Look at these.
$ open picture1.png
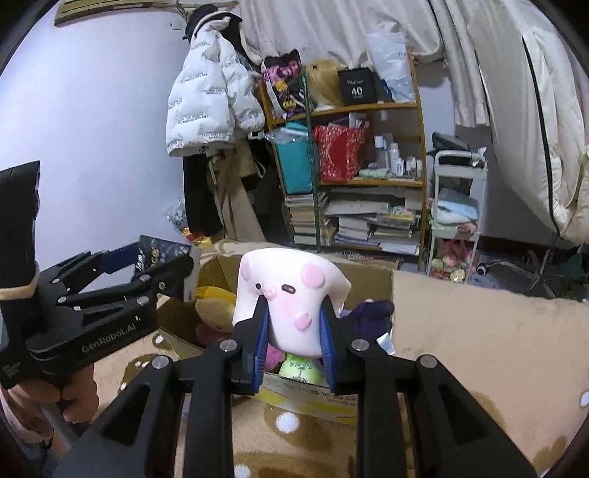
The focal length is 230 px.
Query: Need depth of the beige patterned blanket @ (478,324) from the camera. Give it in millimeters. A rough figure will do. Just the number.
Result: 239
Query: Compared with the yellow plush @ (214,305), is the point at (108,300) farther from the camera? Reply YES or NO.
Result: NO
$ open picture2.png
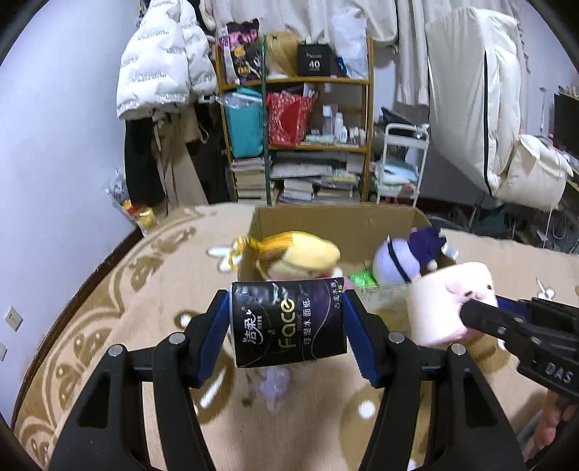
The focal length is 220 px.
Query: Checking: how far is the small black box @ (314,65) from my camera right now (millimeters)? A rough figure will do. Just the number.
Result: 755
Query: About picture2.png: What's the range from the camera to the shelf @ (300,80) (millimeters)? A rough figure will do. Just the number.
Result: 802
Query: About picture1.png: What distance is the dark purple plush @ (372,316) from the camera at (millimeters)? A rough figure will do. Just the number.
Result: 176
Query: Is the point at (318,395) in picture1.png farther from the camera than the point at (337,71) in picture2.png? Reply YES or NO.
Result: NO
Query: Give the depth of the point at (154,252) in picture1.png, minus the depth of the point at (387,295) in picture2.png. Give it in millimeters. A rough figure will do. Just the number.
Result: -28
